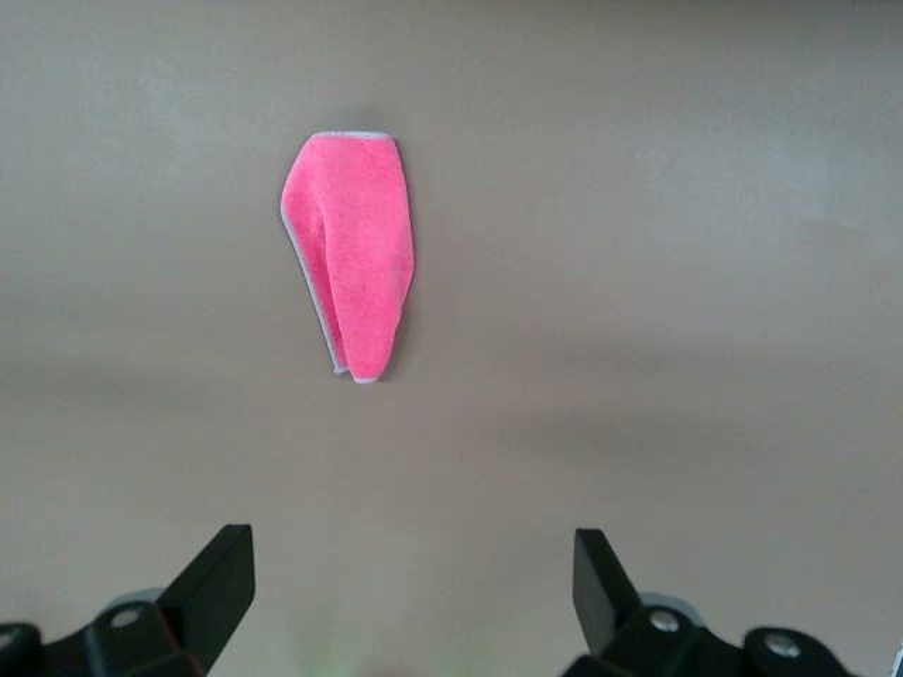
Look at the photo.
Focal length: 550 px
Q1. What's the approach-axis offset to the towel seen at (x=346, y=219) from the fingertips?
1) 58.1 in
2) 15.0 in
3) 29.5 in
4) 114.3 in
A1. 2

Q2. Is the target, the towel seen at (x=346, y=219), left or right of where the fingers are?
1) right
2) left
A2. 2

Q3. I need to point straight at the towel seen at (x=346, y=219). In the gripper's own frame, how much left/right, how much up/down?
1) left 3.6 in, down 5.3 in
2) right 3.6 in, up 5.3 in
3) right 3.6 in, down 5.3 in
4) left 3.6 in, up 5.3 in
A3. 4

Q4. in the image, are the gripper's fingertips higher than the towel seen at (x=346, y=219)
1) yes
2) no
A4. 2

